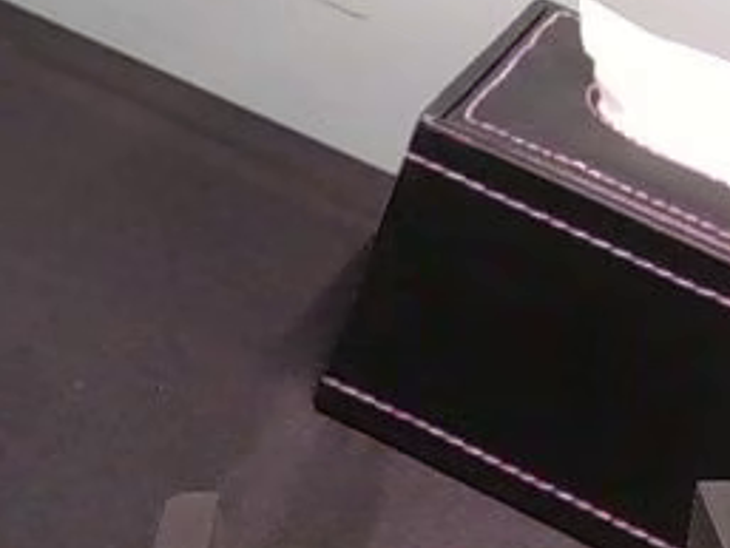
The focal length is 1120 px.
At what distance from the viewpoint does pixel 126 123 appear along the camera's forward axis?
411mm

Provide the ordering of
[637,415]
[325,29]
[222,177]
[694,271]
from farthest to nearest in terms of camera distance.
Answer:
1. [325,29]
2. [222,177]
3. [637,415]
4. [694,271]

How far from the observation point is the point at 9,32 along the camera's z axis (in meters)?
0.441

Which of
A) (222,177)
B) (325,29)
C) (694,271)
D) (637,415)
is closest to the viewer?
(694,271)

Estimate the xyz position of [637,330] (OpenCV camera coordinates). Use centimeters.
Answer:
(6.5, 1.4, 26.7)

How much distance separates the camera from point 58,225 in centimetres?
34.9

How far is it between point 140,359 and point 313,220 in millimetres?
106

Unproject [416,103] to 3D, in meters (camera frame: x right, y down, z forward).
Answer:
(0.032, -0.108, 0.710)

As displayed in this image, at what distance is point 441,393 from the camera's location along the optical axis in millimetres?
298

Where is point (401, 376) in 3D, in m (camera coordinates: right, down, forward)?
(0.010, 0.027, 0.301)

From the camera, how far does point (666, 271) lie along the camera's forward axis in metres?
0.258

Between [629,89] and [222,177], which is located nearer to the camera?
[629,89]

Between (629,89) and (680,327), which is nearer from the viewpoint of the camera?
(680,327)

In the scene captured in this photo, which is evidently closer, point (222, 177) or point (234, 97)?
point (222, 177)

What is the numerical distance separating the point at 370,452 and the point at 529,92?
4.20 inches

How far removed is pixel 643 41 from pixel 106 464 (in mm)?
181

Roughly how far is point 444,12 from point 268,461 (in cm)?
44.2

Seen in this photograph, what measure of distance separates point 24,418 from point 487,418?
0.119m

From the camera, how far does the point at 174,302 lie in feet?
1.104

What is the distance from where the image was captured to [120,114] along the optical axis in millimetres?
415

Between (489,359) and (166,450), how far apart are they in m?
0.086

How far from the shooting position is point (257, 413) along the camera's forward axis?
30.7 centimetres

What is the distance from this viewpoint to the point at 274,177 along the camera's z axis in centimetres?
41.3
